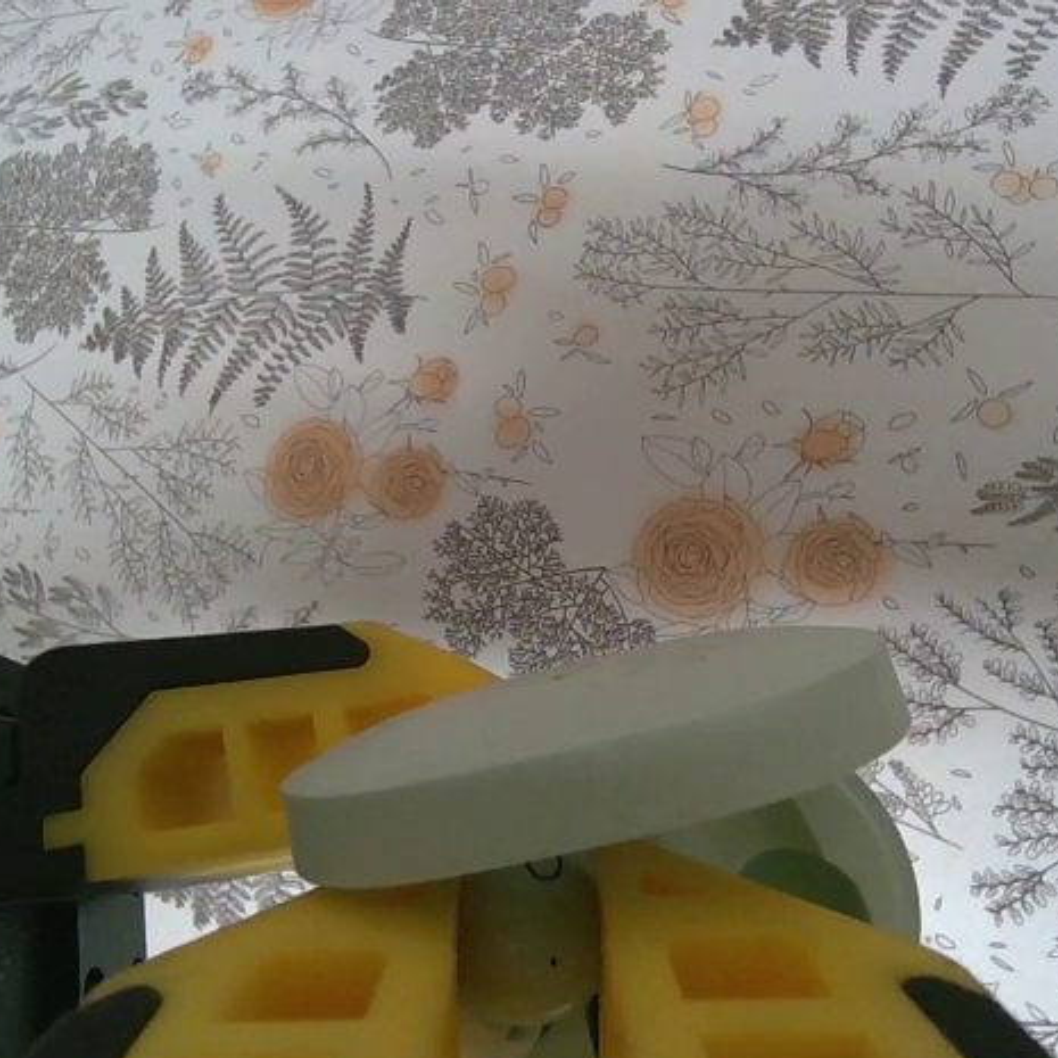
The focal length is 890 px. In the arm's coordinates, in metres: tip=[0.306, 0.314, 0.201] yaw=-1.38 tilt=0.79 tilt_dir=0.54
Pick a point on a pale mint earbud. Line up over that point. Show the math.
Pale mint earbud: at (531, 938)
Where the gripper would land: (527, 883)
Offset right in the image: about 0.003 m
Offset up in the image: about -0.005 m
Image right, in the arm's axes = (cos(yaw), sin(yaw)) = (cos(-1.38), sin(-1.38)) = (0.190, -0.982)
Image up, in the arm's axes = (-sin(yaw), cos(yaw)) = (0.982, 0.190)
Move = offset right * image right + offset up * image up = 0.003 * (0.190, -0.982) + (-0.005) * (0.982, 0.190) = (-0.004, -0.004) m
Target = tip + move = (0.306, 0.314) + (-0.004, -0.004) = (0.302, 0.310) m
Distance to move = sqrt((-0.004)^2 + (-0.004)^2) = 0.006 m
Lined up before the move (within 0.02 m)? 0.006 < 0.02, so yes
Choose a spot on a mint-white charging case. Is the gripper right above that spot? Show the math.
Mint-white charging case: at (601, 754)
Where the gripper would land: (527, 883)
Offset right in the image: about 0.015 m
Offset up in the image: about 0.011 m
Image right, in the arm's axes = (cos(yaw), sin(yaw)) = (cos(-1.38), sin(-1.38)) = (0.190, -0.982)
Image up, in the arm's axes = (-sin(yaw), cos(yaw)) = (0.982, 0.190)
Move = offset right * image right + offset up * image up = 0.015 * (0.190, -0.982) + 0.011 * (0.982, 0.190) = (0.014, -0.013) m
Target = tip + move = (0.306, 0.314) + (0.014, -0.013) = (0.320, 0.301) m
Distance to move = sqrt(0.014^2 + (-0.013)^2) = 0.019 m
Lined up (within 0.02 m)? 0.019 < 0.02, so yes
